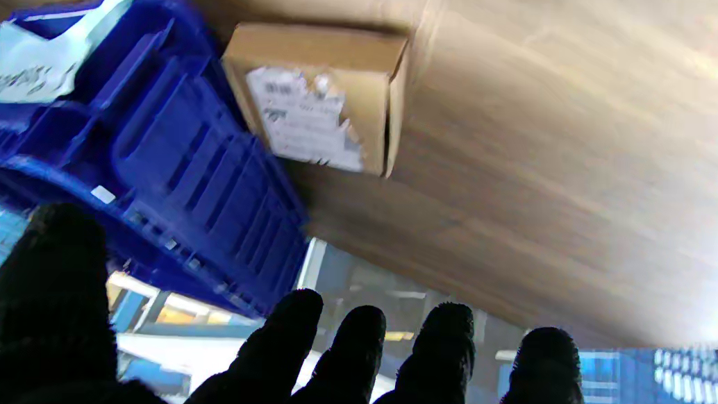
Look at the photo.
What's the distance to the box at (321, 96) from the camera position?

Roughly 241 mm.

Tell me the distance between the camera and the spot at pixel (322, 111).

Roughly 252 mm.

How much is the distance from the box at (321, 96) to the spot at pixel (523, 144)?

Roughly 143 mm.

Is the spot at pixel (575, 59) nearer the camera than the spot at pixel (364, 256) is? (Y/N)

Y.

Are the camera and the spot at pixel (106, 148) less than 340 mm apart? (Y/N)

Y.

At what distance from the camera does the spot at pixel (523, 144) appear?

Roughly 278 mm.

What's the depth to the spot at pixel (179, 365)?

Roughly 429 mm.

